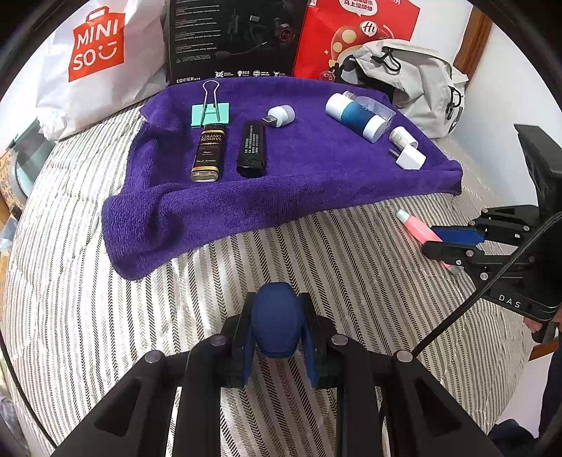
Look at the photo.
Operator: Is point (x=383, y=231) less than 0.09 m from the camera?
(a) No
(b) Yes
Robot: (a) No
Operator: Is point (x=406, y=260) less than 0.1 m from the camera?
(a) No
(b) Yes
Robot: (a) No
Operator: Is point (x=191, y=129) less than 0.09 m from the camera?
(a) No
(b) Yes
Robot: (a) No
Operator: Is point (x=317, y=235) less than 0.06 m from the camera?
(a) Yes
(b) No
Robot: (b) No
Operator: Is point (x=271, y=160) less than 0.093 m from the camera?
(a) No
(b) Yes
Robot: (a) No
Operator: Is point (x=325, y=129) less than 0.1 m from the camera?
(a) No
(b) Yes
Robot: (a) No
